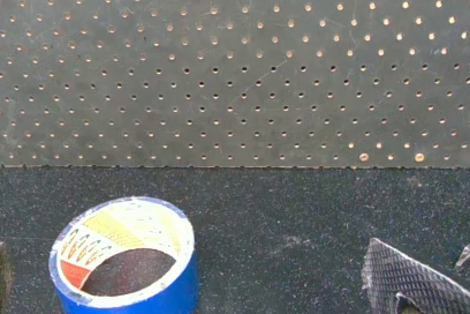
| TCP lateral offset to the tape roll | 5.4cm to the left |
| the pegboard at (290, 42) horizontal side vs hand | Right |
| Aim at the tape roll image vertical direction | Down |
